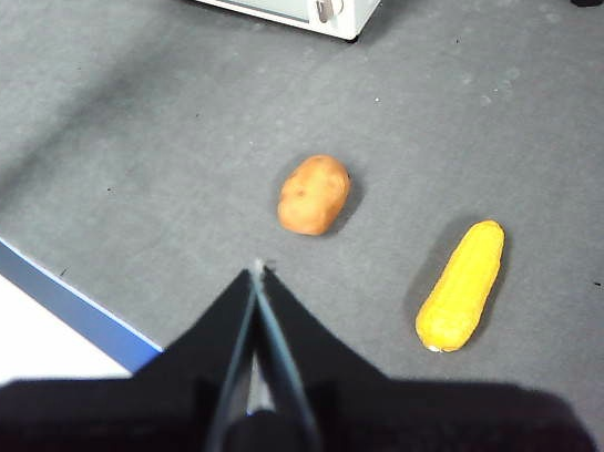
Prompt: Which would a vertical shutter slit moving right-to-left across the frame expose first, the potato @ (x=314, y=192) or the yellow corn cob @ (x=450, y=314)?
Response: the yellow corn cob

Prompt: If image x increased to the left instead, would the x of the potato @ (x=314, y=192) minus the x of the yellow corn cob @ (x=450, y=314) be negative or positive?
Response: positive

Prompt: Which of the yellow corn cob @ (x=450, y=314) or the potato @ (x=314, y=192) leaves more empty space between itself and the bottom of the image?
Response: the potato

